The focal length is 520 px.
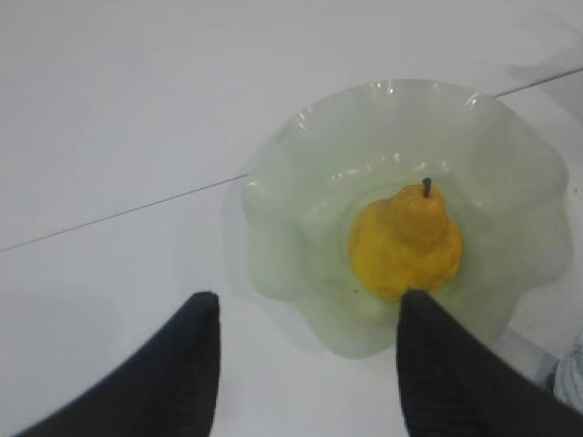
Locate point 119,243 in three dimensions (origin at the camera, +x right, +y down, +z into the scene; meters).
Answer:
(-0.145, 0.020, 0.447)

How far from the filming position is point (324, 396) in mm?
351

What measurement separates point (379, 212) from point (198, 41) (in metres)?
0.335

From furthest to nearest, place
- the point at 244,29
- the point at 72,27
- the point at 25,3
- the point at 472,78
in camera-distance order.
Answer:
the point at 25,3 → the point at 72,27 → the point at 244,29 → the point at 472,78

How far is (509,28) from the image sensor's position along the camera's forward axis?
48.9 cm

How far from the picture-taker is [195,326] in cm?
10.0

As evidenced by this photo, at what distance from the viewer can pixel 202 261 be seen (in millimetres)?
423

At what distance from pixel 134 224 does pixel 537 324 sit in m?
0.320

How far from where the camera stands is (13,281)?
44.8 centimetres

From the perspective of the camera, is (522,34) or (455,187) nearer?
(455,187)

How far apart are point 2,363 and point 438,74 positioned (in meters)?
0.433

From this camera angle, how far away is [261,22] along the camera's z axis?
0.564m

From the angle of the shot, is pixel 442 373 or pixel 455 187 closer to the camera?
pixel 442 373

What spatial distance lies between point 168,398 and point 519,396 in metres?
0.052

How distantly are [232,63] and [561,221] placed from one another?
0.351 metres

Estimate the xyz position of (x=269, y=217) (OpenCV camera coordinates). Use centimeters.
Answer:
(-1.6, -0.1, 38.4)

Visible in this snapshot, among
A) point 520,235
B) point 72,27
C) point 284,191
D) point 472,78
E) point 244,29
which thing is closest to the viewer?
point 520,235

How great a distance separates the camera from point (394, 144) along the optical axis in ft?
1.385

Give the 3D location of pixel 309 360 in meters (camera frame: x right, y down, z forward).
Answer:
(0.012, 0.097, 0.365)

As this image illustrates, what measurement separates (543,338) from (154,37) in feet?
1.596

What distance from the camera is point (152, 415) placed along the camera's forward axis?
0.243 feet

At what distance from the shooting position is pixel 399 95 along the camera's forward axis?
40.7 cm

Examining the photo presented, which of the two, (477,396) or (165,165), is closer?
(477,396)
